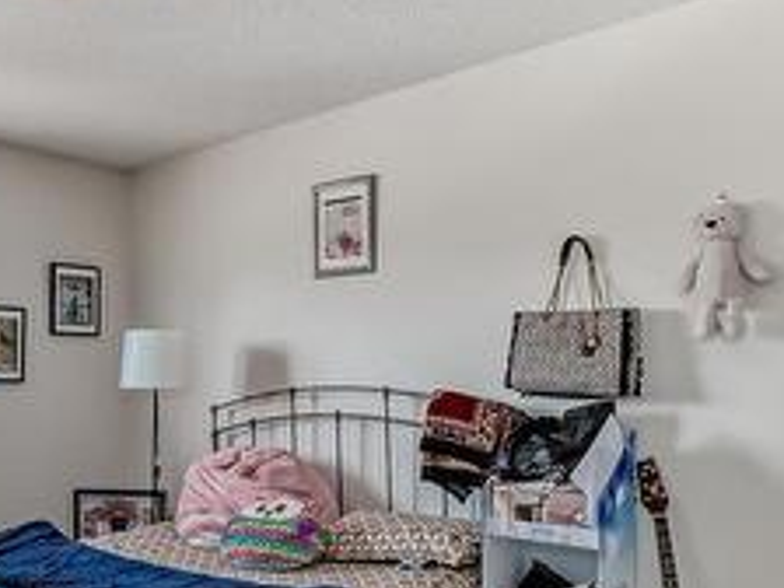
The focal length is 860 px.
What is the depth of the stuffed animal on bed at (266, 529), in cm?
296.1
